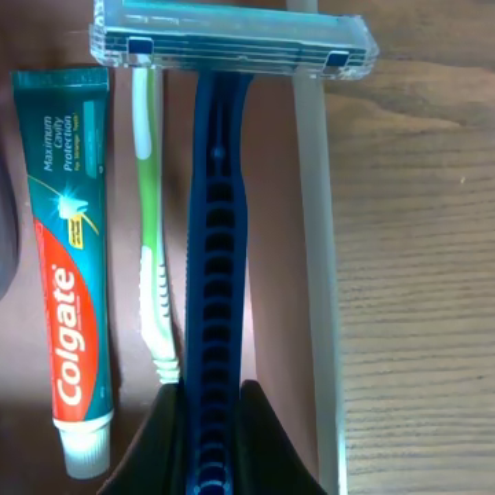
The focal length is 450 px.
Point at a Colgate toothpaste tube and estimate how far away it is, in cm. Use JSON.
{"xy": [59, 95], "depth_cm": 15.4}
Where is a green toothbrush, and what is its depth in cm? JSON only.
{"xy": [157, 330], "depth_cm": 16.1}
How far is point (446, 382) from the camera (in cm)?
18.4
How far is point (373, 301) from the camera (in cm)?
17.9
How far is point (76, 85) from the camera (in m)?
0.15
